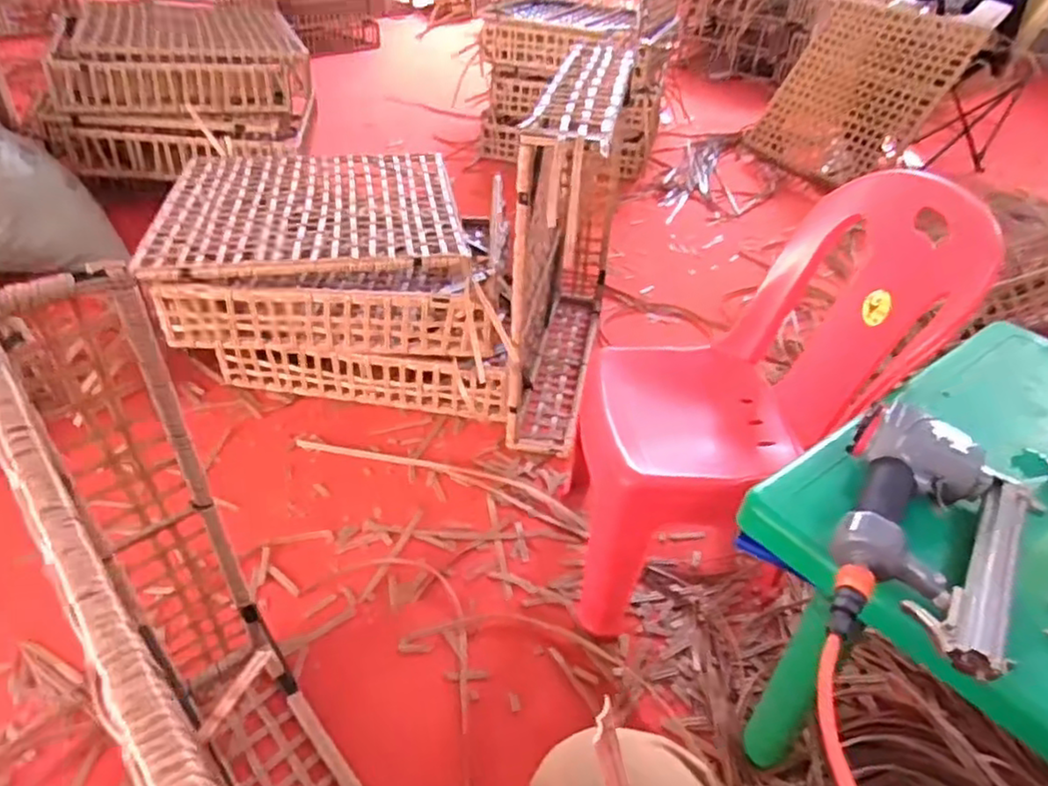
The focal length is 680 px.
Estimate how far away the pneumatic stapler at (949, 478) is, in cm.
59.1
